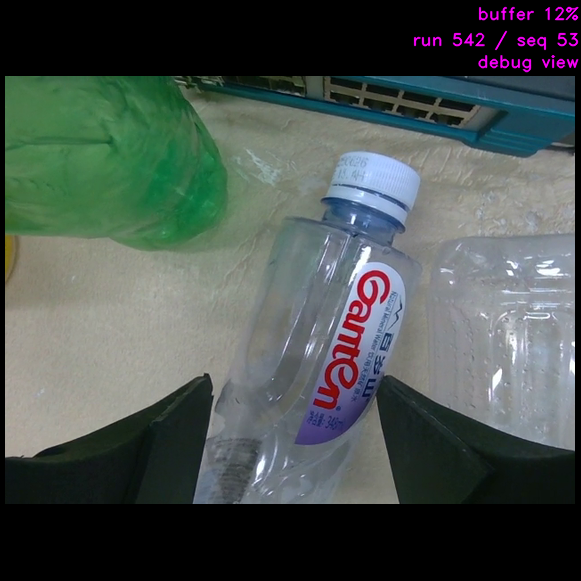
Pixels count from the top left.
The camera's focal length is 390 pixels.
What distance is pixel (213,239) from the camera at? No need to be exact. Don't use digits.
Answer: eighteen centimetres
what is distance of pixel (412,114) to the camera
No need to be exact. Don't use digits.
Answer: sixteen centimetres
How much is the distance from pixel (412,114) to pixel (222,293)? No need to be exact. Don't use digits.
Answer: eleven centimetres
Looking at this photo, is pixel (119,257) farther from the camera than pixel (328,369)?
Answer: yes
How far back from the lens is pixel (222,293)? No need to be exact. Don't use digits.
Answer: eighteen centimetres
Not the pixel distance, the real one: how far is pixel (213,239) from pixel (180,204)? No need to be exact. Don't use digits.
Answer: five centimetres
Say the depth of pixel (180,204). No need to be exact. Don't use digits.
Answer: thirteen centimetres
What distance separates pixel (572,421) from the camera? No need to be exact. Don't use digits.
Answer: twelve centimetres
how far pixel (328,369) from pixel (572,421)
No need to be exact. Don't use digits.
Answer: eight centimetres
